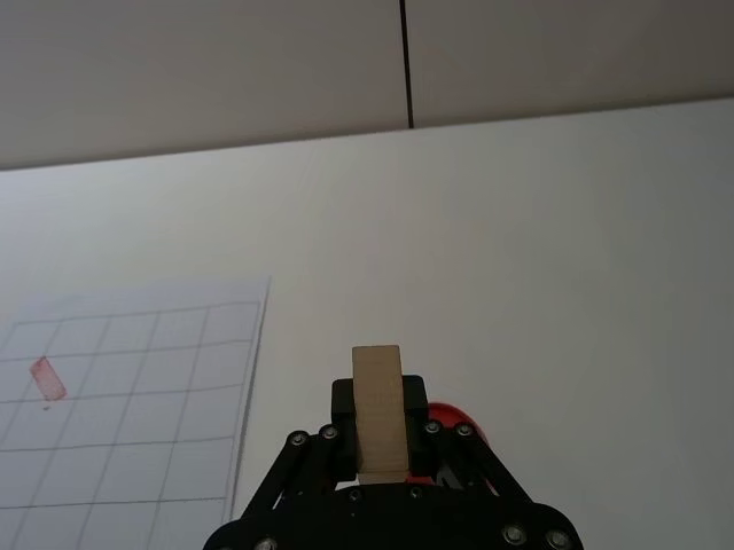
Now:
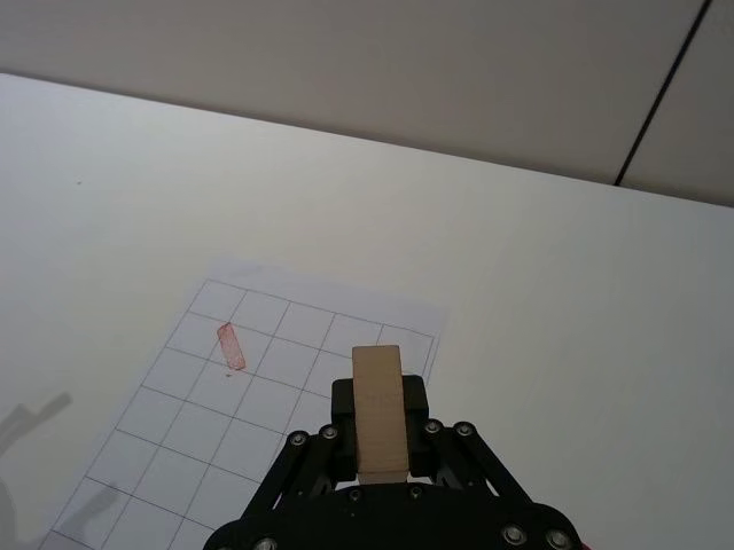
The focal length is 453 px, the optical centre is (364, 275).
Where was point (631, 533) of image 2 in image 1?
[474, 413]
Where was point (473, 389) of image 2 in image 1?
[305, 337]
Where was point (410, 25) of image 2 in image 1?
[162, 24]
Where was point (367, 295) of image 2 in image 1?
[189, 285]
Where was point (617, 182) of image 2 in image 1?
[411, 125]
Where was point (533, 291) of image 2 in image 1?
[349, 234]
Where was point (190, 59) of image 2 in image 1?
out of view
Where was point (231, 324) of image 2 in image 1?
[46, 358]
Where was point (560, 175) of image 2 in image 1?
[360, 135]
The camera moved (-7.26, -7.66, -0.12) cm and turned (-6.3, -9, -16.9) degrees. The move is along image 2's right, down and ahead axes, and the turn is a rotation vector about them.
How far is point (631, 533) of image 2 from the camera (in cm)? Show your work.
Match in image 1: (474, 413)
Lens distortion: small
With the camera's turn undone = (474, 413) rotated by (6.3, 9, 16.9) degrees = (508, 402)
Parallax in y = 402 − 533 = -131 px
Pixels from centre = 402 − 275 = 127 px
Depth = (focal length × move down − pixels from centre × move ahead) / parallax = (453 × (-7.66) − 127 × (-0.12)) / (-131) = (-3469.98 − (-15.24)) / (-131) = -3454.74 / (-131) = 26.4 cm
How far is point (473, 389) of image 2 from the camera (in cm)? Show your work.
Match in image 1: (305, 337)
Lens distortion: small
With the camera's turn undone = (305, 337) rotated by (6.3, 9, 16.9) degrees = (368, 278)
Parallax in y = 278 − 389 = -111 px
Pixels from centre = 278 − 275 = 3 px
Depth = (focal length × move down − pixels from centre × move ahead) / parallax = (453 × (-7.66) − 3 × (-0.12)) / (-111) = (-3469.98 − (-0.36)) / (-111) = -3469.62 / (-111) = 31.3 cm
